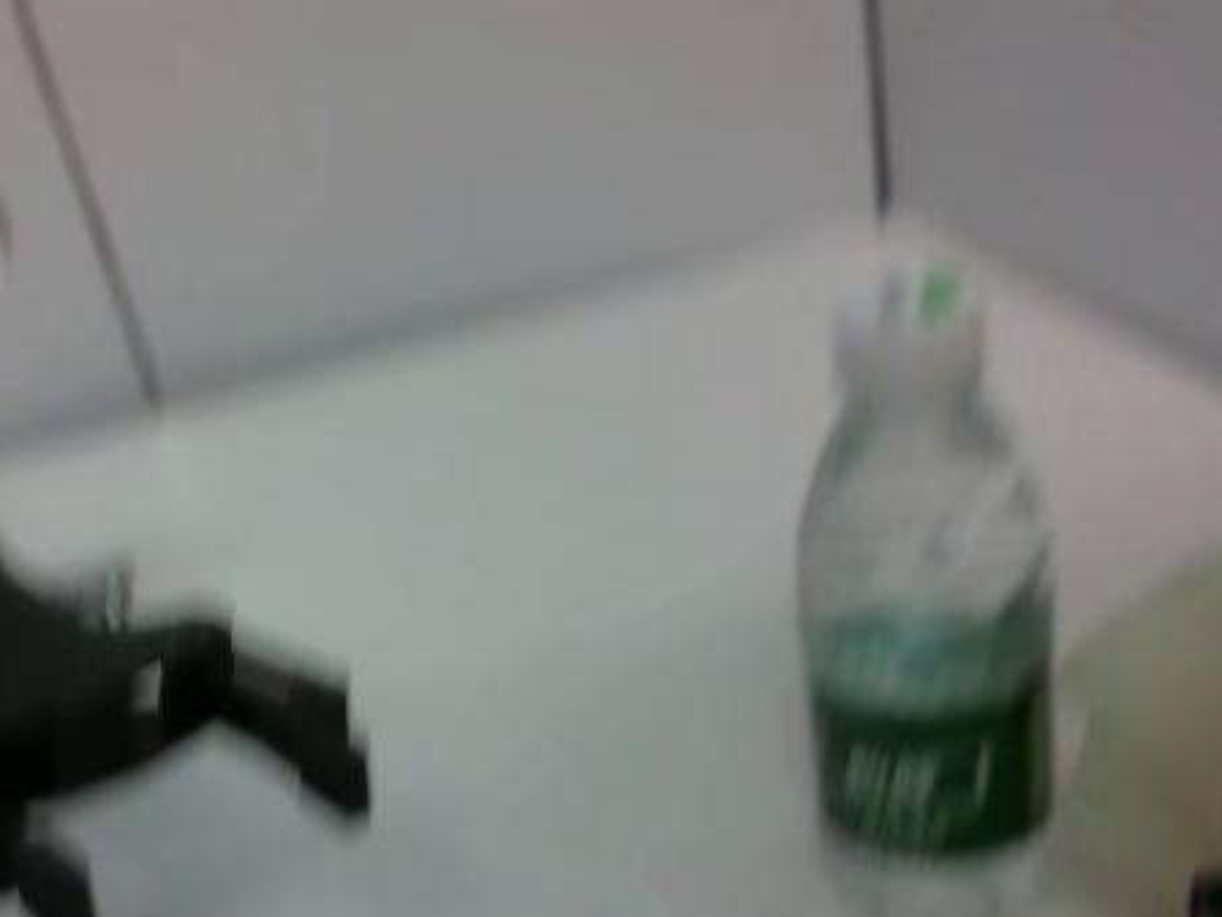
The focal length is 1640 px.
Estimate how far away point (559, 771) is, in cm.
54.2
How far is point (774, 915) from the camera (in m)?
0.466
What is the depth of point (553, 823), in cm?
51.9
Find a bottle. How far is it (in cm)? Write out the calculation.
Pixel: (929, 542)
Endpoints: (801, 598), (1051, 598)
Apparent size = 1051 − 801 = 250 px
Physical size ≈ 5.7 cm
Distance = focal length × physical size / apparent size = 1640 × 5.7 / 250 = 37.4 cm
